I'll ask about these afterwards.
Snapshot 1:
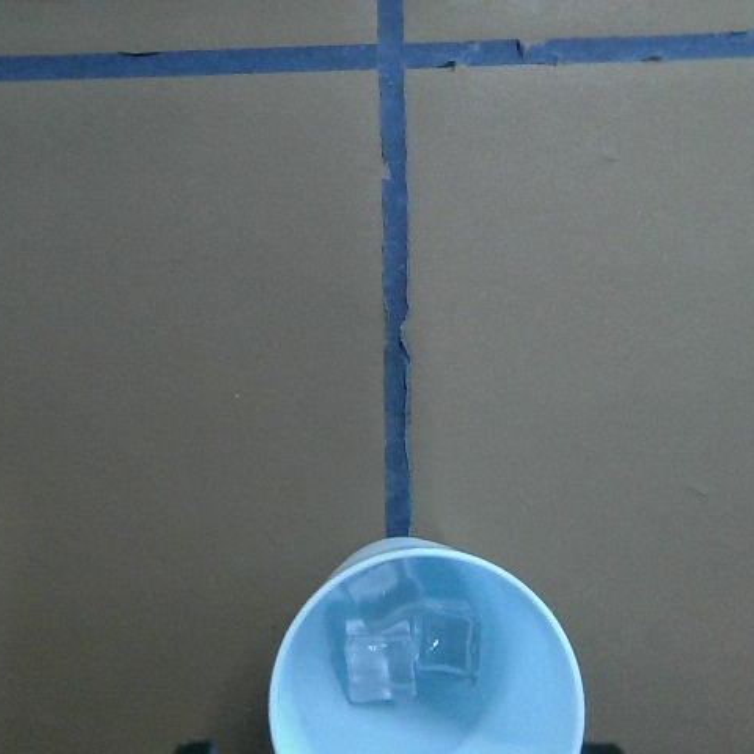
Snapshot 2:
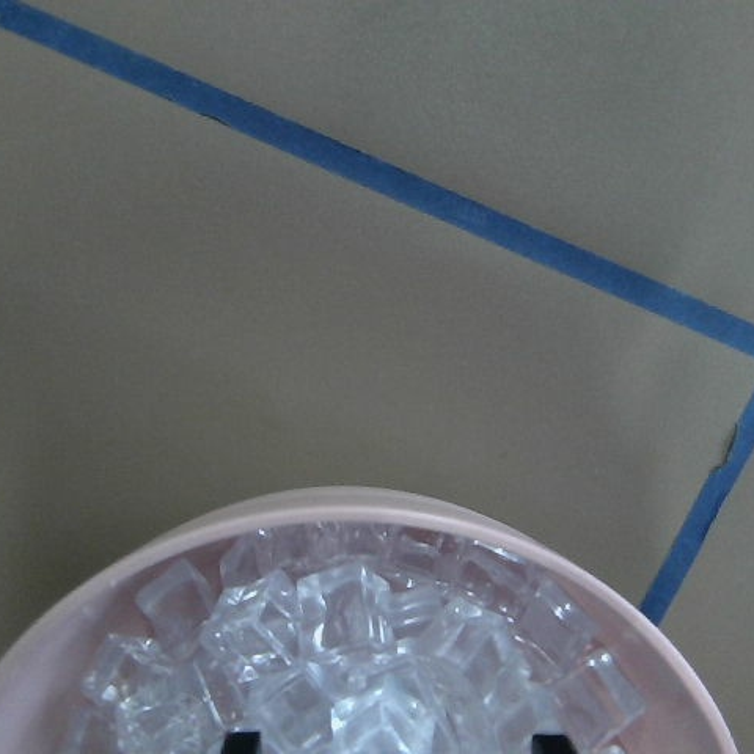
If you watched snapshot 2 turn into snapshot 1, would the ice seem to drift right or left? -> right
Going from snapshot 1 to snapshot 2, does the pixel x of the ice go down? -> yes
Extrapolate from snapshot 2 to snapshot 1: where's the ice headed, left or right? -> right
